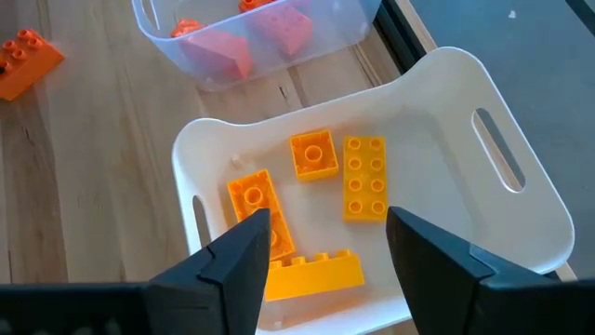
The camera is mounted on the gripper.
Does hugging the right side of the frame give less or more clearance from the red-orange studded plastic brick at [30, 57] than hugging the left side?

More.

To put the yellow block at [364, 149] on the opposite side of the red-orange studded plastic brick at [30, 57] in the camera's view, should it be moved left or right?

Left.

